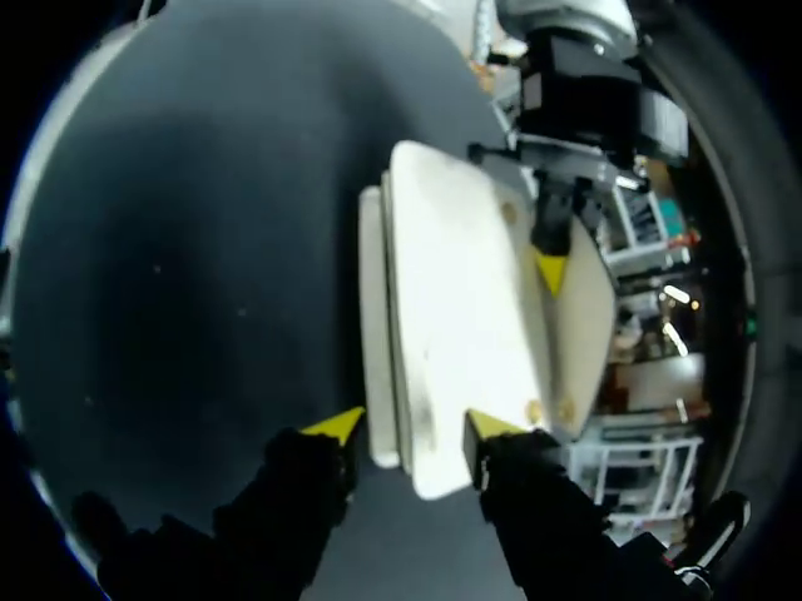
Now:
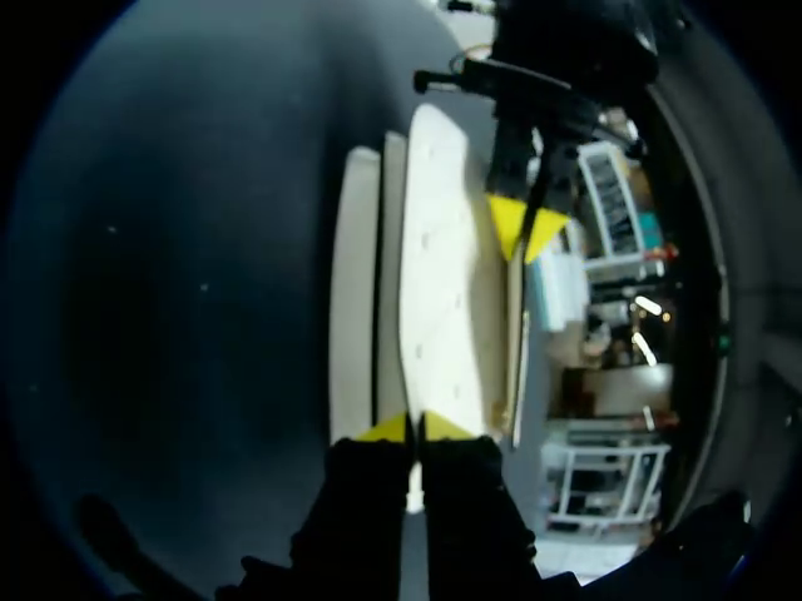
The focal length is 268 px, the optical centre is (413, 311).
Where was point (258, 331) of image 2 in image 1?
[289, 345]
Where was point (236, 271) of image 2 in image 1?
[266, 296]
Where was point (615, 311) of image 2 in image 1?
[645, 302]
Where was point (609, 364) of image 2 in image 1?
[641, 358]
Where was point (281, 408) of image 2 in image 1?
[310, 409]
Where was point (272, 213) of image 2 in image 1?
[293, 245]
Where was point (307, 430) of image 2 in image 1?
hidden
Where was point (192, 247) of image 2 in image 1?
[227, 279]
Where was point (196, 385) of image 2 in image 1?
[237, 391]
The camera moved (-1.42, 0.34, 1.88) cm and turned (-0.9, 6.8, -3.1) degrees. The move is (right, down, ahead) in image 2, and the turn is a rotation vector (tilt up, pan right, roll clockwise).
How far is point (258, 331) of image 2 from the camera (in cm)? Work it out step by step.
Same point in image 1: (289, 345)
Lens distortion: too large to triangulate
Estimated depth ≈ 10.4 cm
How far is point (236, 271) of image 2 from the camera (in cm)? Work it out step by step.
Same point in image 1: (266, 296)
Lens distortion: too large to triangulate
Estimated depth ≈ 9.8 cm
